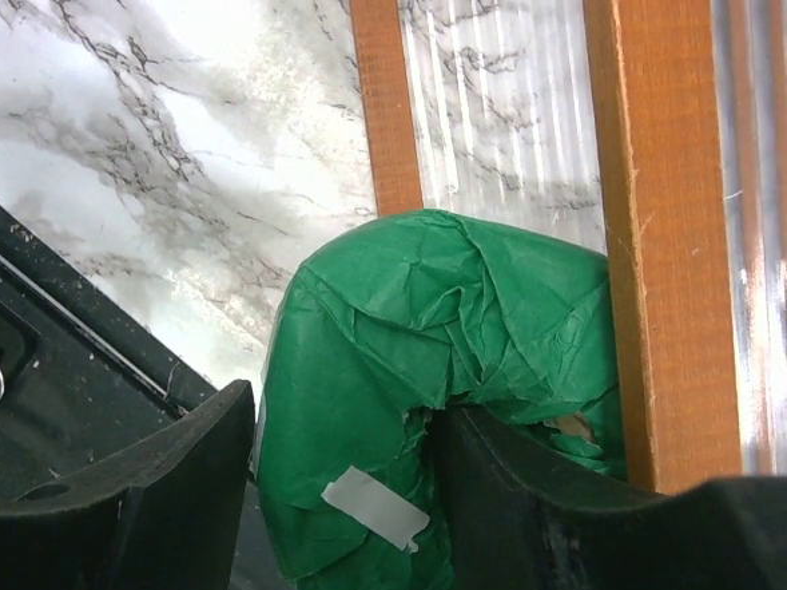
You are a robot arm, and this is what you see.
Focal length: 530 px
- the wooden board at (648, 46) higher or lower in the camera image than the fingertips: higher
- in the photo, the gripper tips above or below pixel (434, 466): above
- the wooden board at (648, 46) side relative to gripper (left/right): right
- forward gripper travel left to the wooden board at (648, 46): 15 millimeters
